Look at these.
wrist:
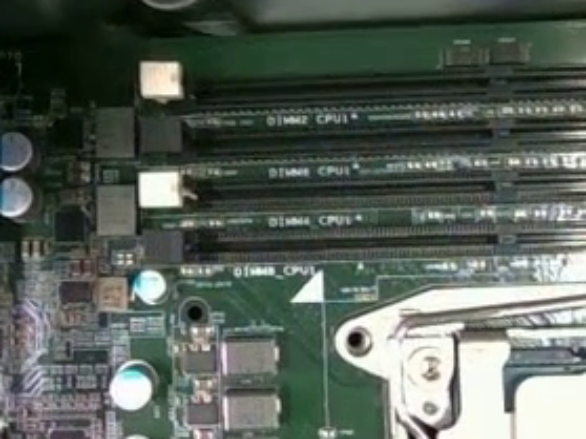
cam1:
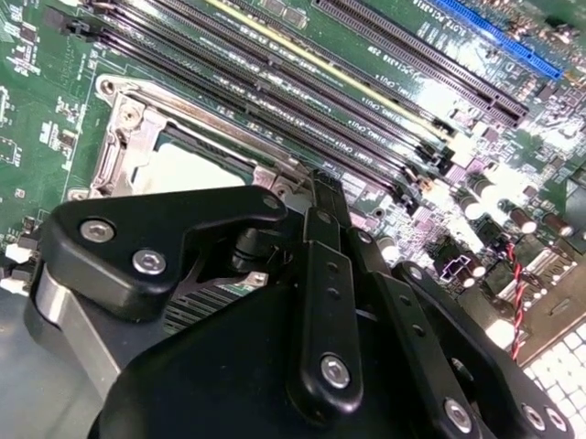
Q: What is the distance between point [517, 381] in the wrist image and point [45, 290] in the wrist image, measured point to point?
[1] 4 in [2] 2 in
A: [1] 4 in
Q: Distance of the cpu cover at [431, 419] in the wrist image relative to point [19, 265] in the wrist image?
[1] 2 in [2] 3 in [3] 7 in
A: [2] 3 in
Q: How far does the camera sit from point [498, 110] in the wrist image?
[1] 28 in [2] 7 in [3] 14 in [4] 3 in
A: [2] 7 in
